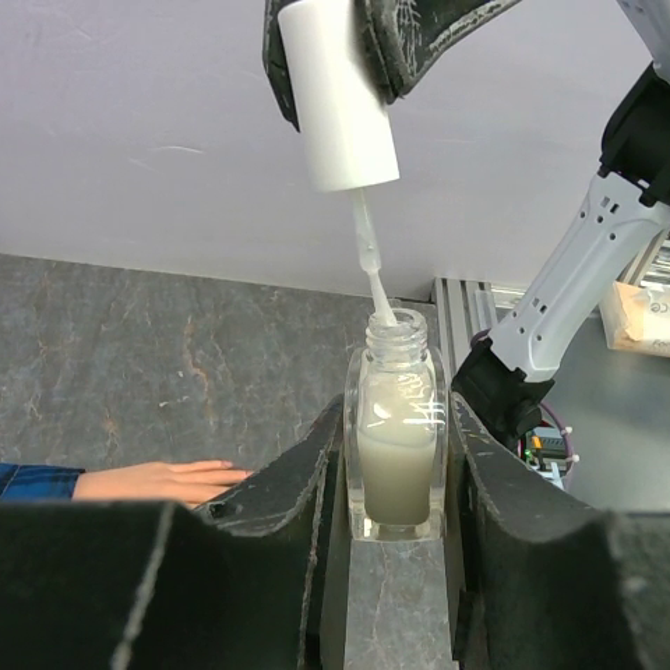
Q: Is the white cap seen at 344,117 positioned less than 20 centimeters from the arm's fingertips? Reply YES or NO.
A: YES
